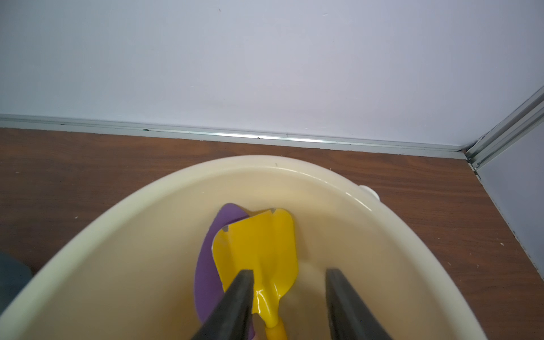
### Is the cream plastic bucket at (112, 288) inside 6 centimeters of the manipulator's finger tips?
No.

